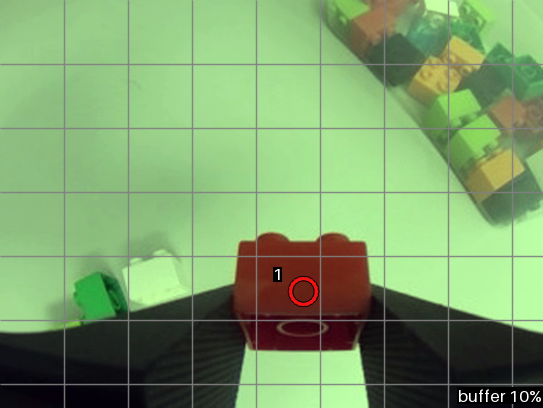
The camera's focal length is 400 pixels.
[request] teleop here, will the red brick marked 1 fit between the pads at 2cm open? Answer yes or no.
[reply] No
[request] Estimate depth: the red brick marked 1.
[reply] The camera is 8.9cm from the red brick marked 1.
